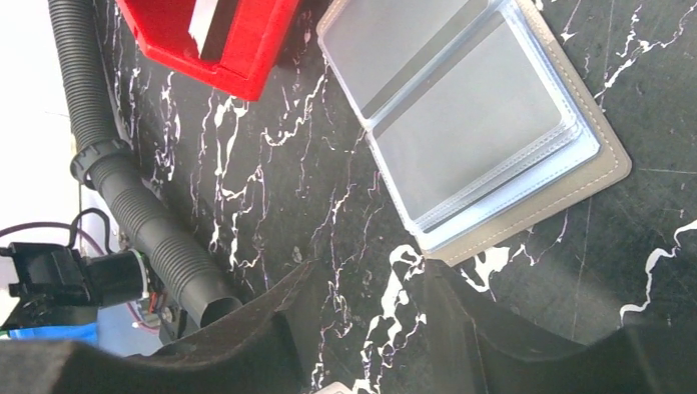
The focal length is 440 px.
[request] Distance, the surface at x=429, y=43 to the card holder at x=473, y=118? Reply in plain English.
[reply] Close to 4.1cm.
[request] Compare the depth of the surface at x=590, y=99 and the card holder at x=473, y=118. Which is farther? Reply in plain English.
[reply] The card holder at x=473, y=118, it's more distant.
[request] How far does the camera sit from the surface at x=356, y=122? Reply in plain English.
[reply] Approximately 25.2cm.
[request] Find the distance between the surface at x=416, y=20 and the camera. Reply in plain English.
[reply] I'd say 19.7cm.
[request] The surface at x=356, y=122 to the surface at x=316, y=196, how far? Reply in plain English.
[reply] About 6.2cm.
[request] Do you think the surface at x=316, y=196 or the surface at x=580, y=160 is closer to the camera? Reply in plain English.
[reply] The surface at x=580, y=160 sits closer.
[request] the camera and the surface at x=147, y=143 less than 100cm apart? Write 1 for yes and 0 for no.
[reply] 1
